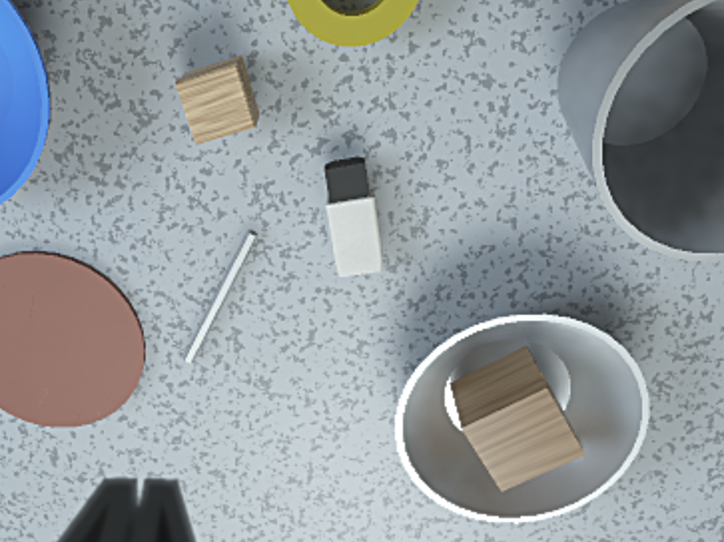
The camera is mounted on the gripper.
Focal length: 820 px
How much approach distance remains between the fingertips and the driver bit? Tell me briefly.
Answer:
Still 12 inches.
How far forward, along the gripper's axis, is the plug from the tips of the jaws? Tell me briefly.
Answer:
Approximately 11 inches.
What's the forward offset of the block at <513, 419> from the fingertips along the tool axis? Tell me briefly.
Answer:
10 inches ahead.
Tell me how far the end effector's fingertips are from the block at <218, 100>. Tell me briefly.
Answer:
approx 11 inches
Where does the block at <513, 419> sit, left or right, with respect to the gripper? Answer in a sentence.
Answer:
The answer is right.
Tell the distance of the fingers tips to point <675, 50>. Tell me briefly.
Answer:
About 14 inches from point <675, 50>.
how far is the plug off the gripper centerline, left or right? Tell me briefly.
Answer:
Just about 2 inches right.
